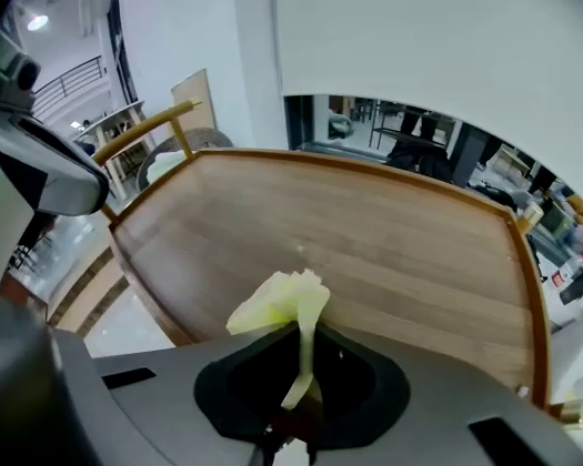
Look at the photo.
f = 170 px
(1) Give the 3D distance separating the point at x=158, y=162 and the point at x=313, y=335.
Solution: 40.2 in
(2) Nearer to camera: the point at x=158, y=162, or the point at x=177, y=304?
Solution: The point at x=177, y=304
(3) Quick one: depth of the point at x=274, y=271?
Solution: 5.8 in
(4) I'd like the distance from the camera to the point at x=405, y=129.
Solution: 52.2 in
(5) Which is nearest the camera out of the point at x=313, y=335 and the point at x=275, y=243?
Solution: The point at x=313, y=335
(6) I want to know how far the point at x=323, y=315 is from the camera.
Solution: 4.5 in
